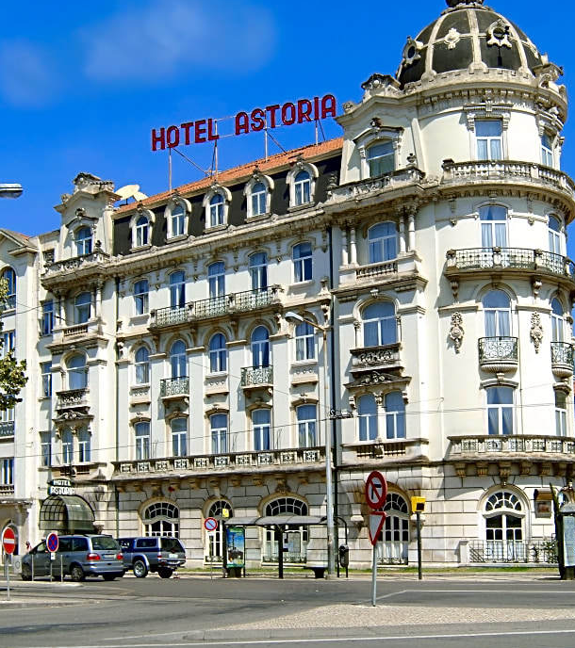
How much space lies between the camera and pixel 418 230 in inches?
2016

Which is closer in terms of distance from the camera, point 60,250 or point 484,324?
point 484,324

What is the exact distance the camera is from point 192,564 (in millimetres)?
57065

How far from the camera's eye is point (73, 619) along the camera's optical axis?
24.0 meters

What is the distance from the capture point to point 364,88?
177 feet

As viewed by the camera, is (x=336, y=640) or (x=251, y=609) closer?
(x=336, y=640)

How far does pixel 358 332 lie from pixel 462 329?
5.06 m

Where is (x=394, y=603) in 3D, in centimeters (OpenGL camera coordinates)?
(244, -638, -2562)

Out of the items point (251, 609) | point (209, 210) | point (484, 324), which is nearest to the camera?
point (251, 609)

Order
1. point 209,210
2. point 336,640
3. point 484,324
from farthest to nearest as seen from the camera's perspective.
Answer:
point 209,210 → point 484,324 → point 336,640

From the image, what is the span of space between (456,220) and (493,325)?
503 cm

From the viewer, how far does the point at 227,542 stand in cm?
4561

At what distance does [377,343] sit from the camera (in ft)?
169

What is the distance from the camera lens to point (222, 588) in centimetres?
3663

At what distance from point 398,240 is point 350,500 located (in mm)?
12238

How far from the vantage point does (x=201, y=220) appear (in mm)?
60443

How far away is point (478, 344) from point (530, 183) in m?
7.79

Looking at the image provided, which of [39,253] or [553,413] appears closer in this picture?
[553,413]

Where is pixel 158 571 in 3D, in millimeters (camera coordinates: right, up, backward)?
(-5387, -10352, -46937)

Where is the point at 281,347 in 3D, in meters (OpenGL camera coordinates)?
(-0.30, -1.13, -54.87)

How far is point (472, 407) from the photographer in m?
49.3

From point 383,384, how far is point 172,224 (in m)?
17.2

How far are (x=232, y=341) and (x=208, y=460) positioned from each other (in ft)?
20.2
